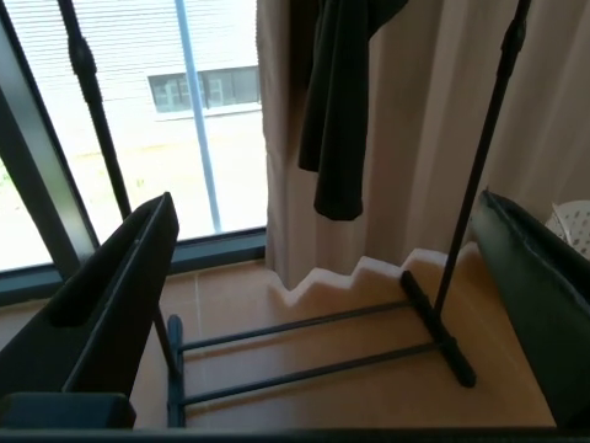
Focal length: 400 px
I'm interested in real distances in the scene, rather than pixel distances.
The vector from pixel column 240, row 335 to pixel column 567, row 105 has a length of 117.2 centimetres.
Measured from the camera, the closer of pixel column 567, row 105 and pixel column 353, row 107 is pixel column 353, row 107.
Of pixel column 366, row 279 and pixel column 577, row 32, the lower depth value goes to pixel column 577, row 32.
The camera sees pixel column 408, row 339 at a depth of 117.4 centimetres.
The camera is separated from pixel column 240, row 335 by 118.2 centimetres.
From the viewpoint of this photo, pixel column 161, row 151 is 123.4 centimetres away.
